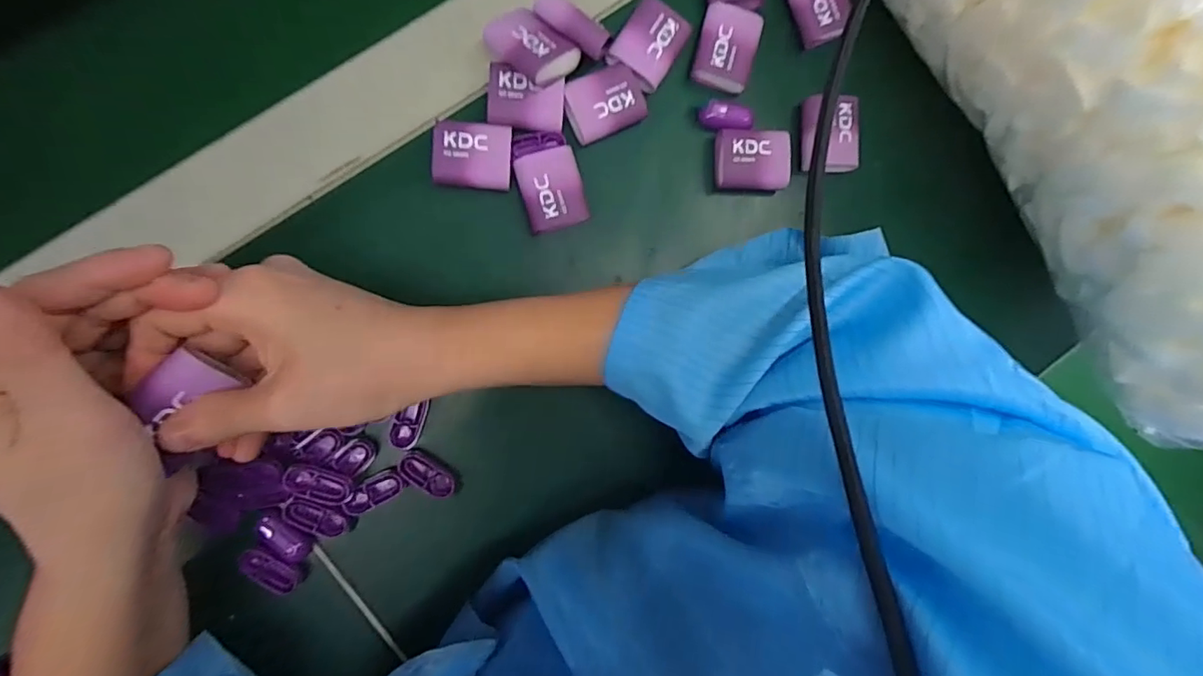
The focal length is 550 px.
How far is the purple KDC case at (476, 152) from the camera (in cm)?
30.1
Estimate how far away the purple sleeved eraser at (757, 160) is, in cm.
32.7
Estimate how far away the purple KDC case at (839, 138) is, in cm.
33.5
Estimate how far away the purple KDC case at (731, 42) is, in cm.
32.3
